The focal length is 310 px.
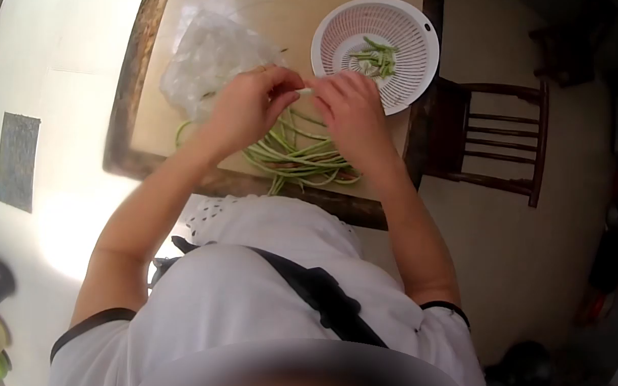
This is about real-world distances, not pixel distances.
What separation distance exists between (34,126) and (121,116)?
1050 millimetres

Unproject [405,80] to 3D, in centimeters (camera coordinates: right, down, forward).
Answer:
(21.3, -23.4, 61.5)

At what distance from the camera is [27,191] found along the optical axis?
1099 mm

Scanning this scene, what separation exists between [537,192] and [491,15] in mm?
1387

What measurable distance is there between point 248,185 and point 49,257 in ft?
4.293

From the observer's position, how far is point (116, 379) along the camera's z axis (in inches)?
5.71

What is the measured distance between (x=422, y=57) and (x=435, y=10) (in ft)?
0.656

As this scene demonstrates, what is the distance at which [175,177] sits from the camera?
297mm

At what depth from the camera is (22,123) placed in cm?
103.6

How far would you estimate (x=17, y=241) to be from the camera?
111.2cm

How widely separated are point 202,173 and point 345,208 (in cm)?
42.9

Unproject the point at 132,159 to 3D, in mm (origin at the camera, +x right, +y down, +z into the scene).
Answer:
(-372, -68, 584)

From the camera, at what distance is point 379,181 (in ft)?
1.127

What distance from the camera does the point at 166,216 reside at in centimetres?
30.8

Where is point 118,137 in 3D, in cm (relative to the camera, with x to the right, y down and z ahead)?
(-41.5, -11.7, 58.2)

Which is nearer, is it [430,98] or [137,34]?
[137,34]

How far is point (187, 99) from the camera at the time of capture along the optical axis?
0.496m

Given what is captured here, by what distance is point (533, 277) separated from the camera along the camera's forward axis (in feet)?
7.429

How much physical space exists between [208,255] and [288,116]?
41.8 centimetres
